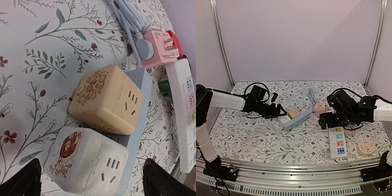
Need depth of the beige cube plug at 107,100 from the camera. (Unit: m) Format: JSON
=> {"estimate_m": 0.119}
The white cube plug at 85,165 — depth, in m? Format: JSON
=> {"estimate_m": 0.099}
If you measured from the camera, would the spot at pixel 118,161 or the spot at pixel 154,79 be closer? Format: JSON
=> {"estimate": "spot at pixel 118,161"}
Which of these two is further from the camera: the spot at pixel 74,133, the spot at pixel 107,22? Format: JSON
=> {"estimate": "spot at pixel 107,22"}
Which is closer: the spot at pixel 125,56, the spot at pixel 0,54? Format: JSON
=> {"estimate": "spot at pixel 0,54"}
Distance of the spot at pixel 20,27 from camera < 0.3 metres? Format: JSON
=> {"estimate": true}
